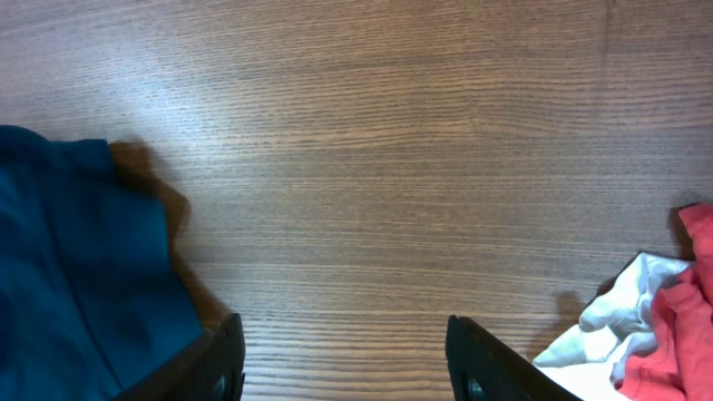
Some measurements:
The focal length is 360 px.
Along the viewing direction, how far away is the red cloth at pixel (670, 374)?
[A] 22.4 centimeters [B] 10.6 centimeters
Answer:
[A] 22.4 centimeters
Is the red cloth at pixel (670, 374) sitting left or right of the fingertips?
[A] left [B] right
Answer:
[B] right
Is it an upward or downward move in the gripper's image to point at the red cloth at pixel (670, 374)?
[A] down [B] up
Answer:
[A] down
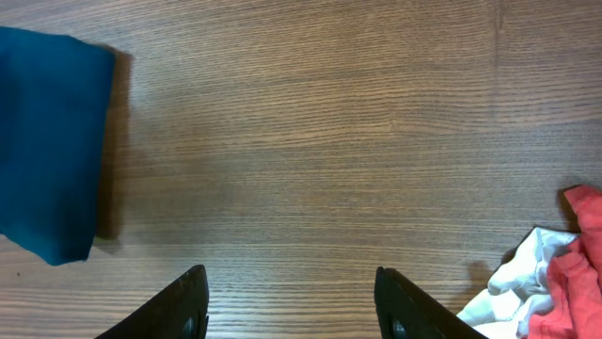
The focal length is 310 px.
Along the viewing direction, how far away is the red cloth at pixel (574, 320)?
[A] 45.5 centimeters [B] 93.9 centimeters [C] 22.1 centimeters [D] 10.7 centimeters
Answer:
[C] 22.1 centimeters
Is the red cloth at pixel (574, 320) sitting left or right of the fingertips?
[A] left [B] right
Answer:
[B] right
Is it an upward or downward move in the gripper's image to point at the red cloth at pixel (574, 320)?
[A] up [B] down
Answer:
[B] down
